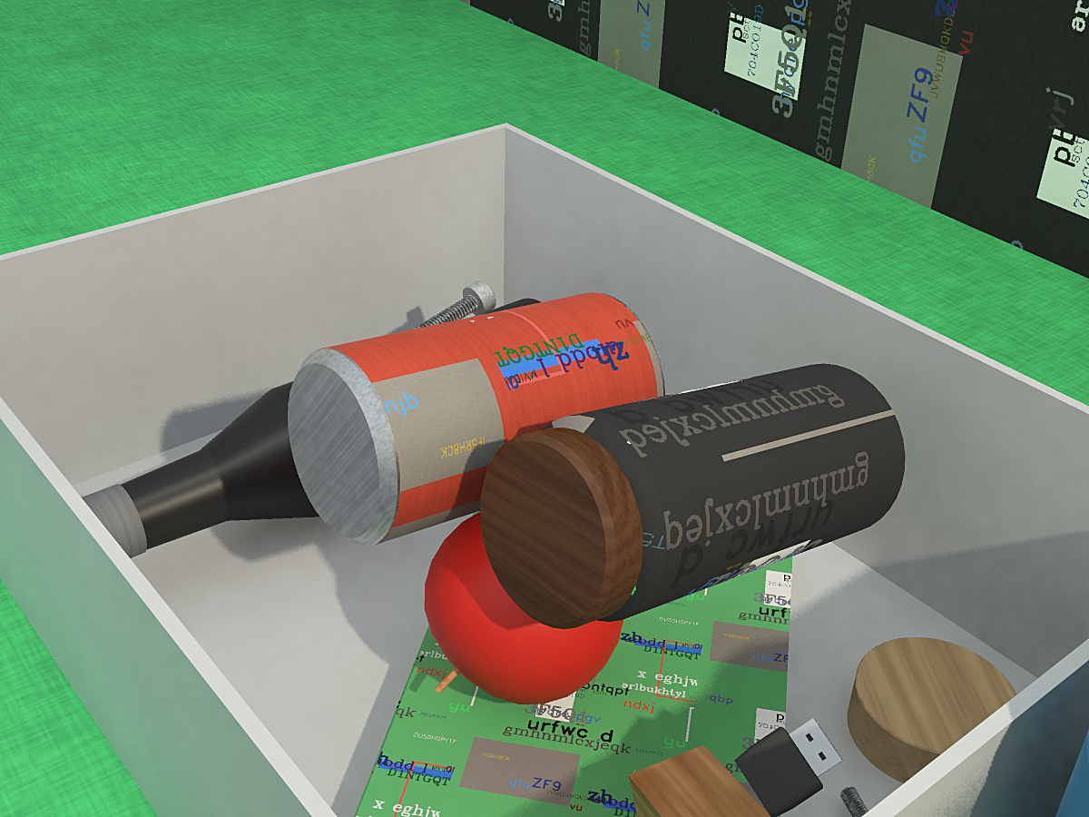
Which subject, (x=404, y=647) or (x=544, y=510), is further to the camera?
(x=404, y=647)

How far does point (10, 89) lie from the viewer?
1.013 metres

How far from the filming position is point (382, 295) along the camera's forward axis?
0.641 meters

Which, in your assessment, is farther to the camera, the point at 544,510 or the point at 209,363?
the point at 209,363

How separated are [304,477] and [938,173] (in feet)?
1.900

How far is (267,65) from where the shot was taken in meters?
1.078

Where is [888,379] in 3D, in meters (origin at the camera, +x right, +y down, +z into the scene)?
(0.137, -0.011, 0.497)

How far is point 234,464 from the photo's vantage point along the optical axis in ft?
1.692

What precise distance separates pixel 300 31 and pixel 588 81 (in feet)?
0.949

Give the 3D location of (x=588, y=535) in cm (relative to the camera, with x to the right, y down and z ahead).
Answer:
(1.2, 3.6, 35.3)

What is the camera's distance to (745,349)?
1.824 feet

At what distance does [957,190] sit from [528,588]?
0.579 m

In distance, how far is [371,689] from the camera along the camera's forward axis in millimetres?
474

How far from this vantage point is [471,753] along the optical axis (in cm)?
42.7

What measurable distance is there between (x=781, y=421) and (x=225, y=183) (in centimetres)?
57.3

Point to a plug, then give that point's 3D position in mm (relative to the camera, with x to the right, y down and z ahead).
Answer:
(788,766), at (70, 103, 359)

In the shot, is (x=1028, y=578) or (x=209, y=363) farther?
(x=209, y=363)

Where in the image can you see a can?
[453, 407]

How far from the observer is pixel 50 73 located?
1.049 meters
